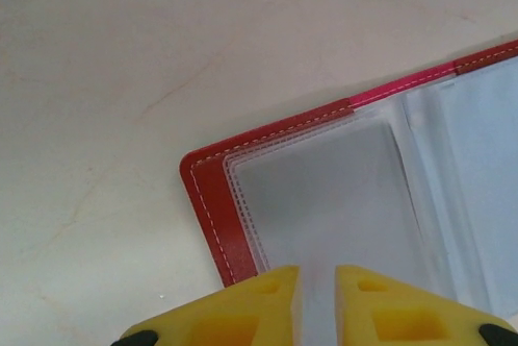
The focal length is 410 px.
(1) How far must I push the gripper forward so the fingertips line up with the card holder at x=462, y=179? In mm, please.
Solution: 61 mm
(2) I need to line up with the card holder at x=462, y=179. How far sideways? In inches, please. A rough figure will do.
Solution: 2 in right
